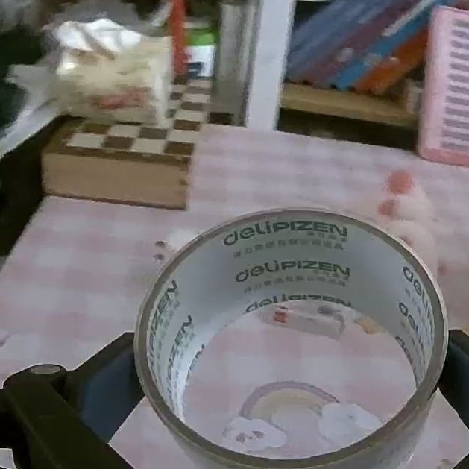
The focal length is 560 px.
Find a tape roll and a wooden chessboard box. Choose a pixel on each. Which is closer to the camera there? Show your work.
Tape roll: pixel (266, 258), depth: about 16.6 cm
Wooden chessboard box: pixel (92, 160), depth: about 50.0 cm
Depths: 16.6 < 50.0
Closer to the camera: tape roll
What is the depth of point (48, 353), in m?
0.342
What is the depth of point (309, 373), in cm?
37.4
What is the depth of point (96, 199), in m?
0.519
